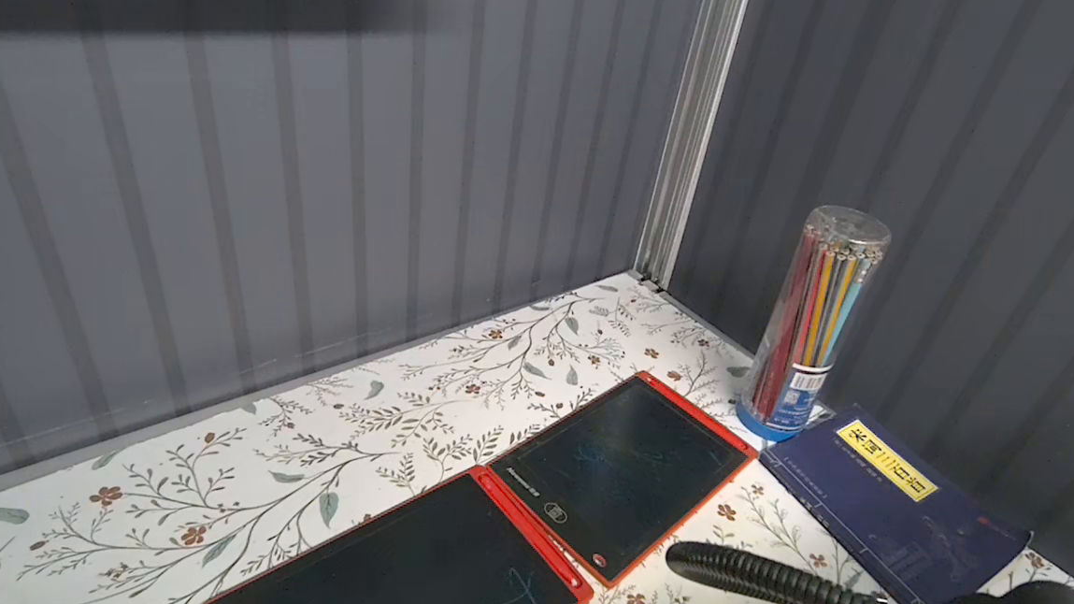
Edge to edge, the small red tablet @ <630, 464> spans 13.8 cm.
Relative to the camera, the small red tablet @ <630, 464> sits at a depth of 55.3 cm.
